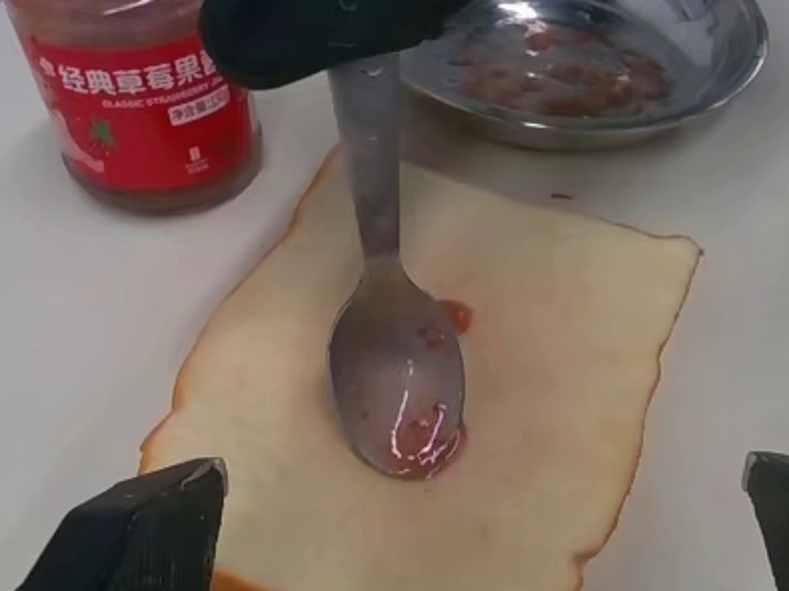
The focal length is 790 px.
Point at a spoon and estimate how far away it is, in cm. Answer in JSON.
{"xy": [394, 356], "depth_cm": 17.4}
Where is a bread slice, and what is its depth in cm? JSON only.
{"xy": [544, 388], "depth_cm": 18.4}
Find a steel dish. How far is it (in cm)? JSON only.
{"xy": [724, 68], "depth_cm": 25.8}
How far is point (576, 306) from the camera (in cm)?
20.1
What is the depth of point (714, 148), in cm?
25.7
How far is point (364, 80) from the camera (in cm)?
13.7
